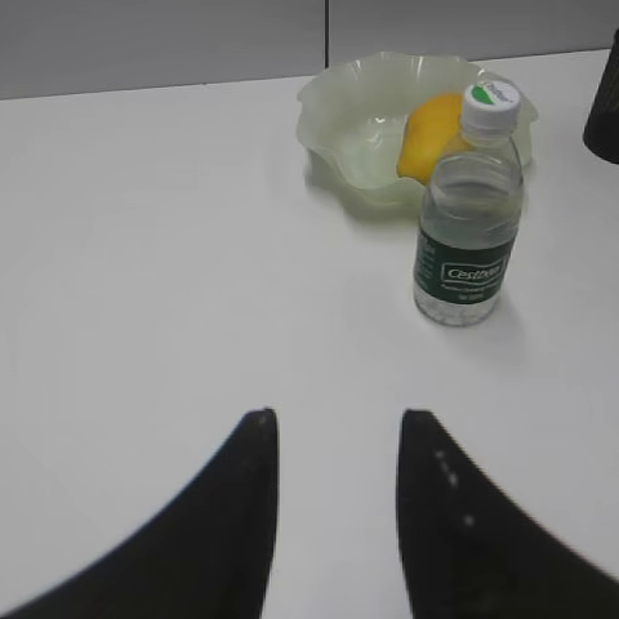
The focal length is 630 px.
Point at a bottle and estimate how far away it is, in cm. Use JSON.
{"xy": [472, 200], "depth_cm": 37.6}
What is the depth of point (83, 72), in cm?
66.1
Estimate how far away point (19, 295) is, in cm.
47.5
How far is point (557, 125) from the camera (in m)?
0.626
